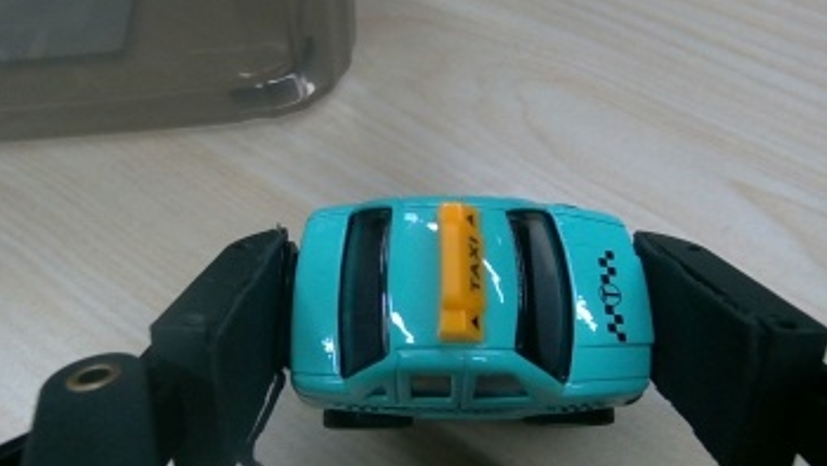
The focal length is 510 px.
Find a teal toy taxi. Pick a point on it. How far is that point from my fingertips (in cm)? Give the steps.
Where the fingertips would meet: pixel (455, 268), depth ≈ 11.2 cm
Teal toy taxi: pixel (471, 301), depth ≈ 7.5 cm
Forward = object depth - fingertip depth = 7.5 - 11.2 = -3.7 cm
Right of the fingertips ≈ -0.1 cm
Down from the fingertips ≈ 0.2 cm
Straight-line distance = √(forward² + right² + down²) = √((-3.7)² + (-0.1)² + 0.2²) = 3.7 cm
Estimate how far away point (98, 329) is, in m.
0.129
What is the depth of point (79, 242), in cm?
13.9
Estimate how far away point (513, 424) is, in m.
0.121
